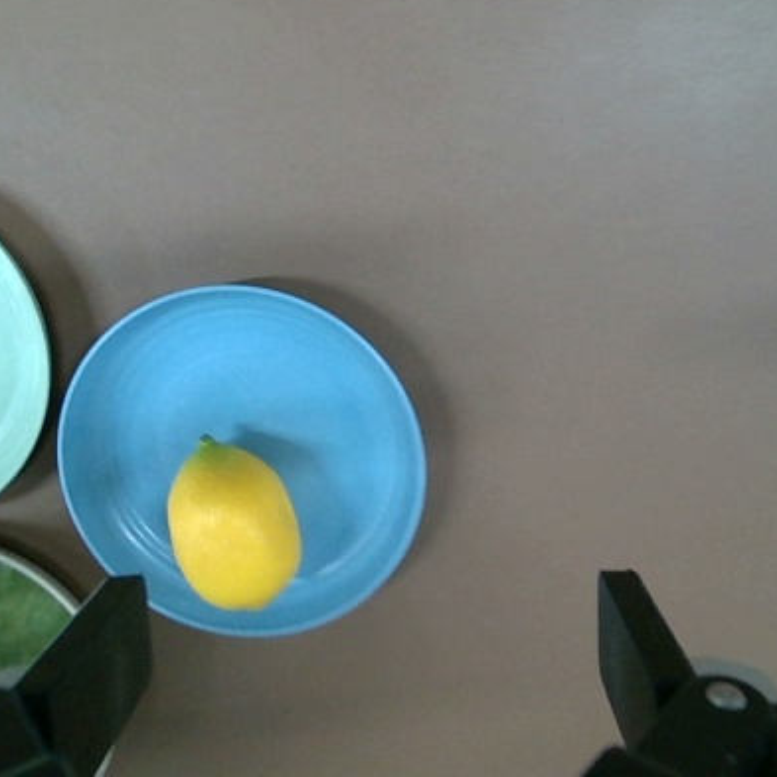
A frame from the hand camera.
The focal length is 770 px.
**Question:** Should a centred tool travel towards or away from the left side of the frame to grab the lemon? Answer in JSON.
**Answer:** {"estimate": "towards"}

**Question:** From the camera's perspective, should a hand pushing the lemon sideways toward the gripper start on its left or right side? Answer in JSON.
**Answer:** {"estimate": "left"}

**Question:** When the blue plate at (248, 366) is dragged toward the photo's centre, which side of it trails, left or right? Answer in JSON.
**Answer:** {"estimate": "left"}

